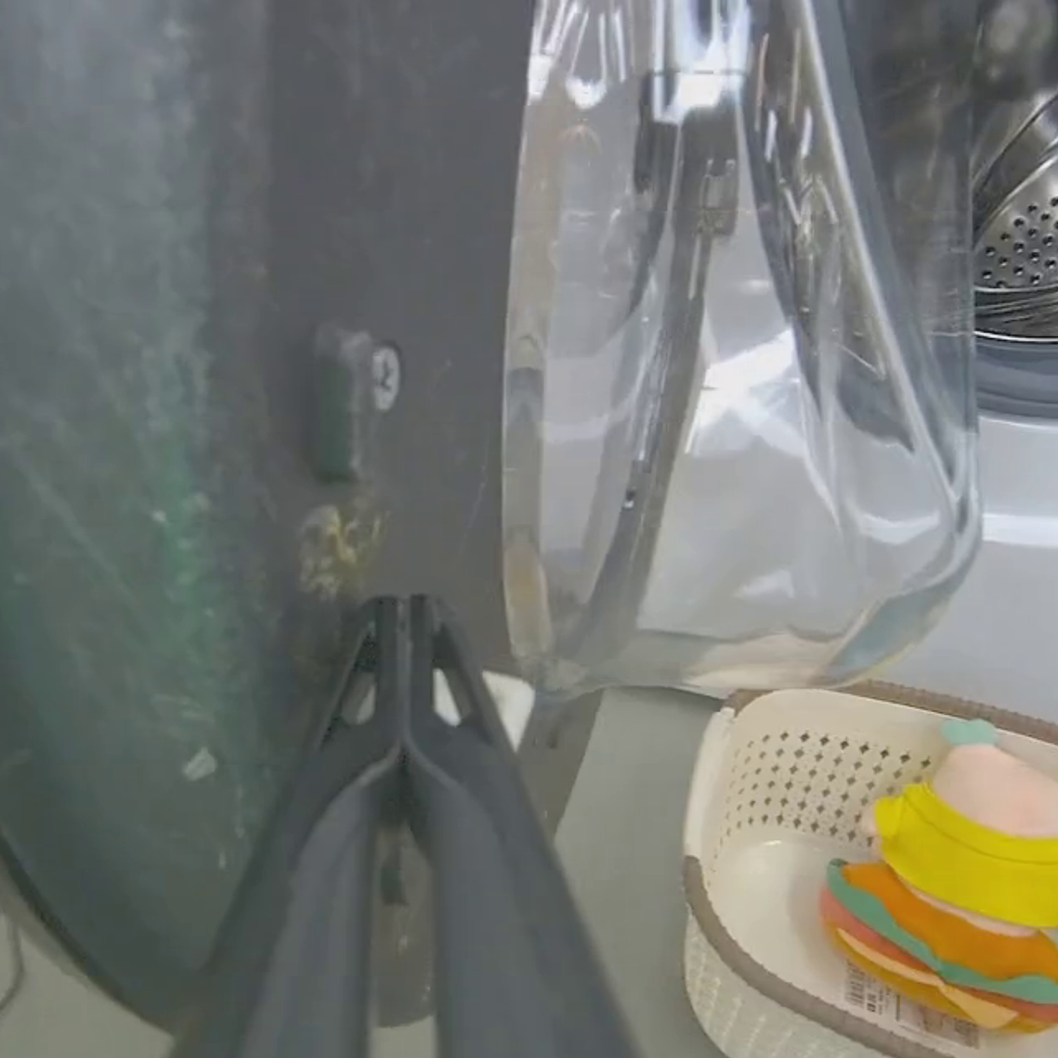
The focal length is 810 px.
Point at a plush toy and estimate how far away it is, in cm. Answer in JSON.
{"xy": [938, 912], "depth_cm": 47.7}
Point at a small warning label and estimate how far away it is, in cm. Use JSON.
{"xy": [946, 1024], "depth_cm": 48.8}
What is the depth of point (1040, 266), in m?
0.69
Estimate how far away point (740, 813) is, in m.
0.59
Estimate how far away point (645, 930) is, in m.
0.57
